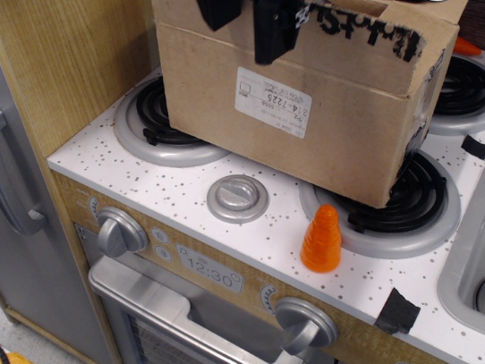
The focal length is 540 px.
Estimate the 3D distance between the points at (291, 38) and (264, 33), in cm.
3.0
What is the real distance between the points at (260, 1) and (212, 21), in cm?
7.2
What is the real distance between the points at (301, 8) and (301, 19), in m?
0.006
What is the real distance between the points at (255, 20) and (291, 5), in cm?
2.5
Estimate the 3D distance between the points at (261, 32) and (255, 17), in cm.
1.0
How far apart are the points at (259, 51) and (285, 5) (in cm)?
3.9
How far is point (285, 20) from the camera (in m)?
0.309
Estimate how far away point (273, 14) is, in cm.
30.3
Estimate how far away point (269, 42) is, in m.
0.320
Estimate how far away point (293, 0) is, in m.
0.296
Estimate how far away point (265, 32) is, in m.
0.314
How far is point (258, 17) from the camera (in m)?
0.311
